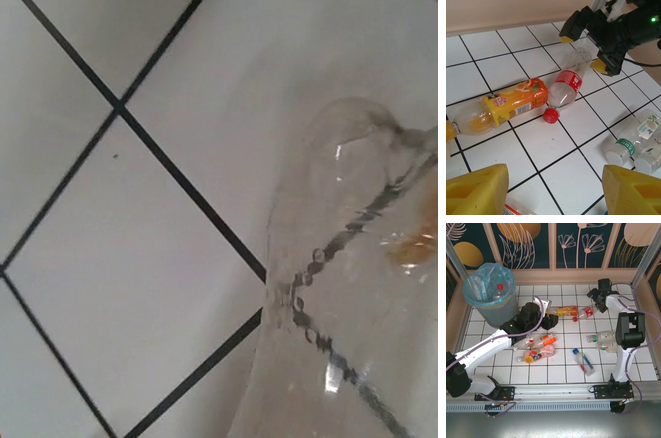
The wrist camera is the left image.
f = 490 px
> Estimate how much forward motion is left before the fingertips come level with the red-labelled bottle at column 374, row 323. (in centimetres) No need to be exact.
6 cm.
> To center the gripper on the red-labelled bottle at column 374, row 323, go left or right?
Right.
